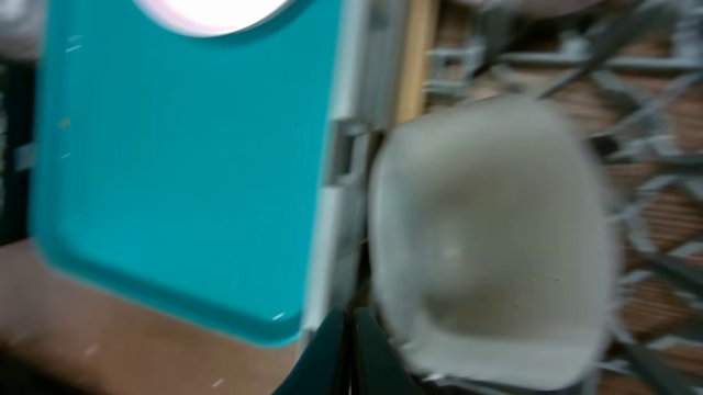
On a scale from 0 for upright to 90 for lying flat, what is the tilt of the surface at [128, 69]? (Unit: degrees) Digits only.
89

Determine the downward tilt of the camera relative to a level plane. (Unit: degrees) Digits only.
71

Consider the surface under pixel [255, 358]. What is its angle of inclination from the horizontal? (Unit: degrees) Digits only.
0

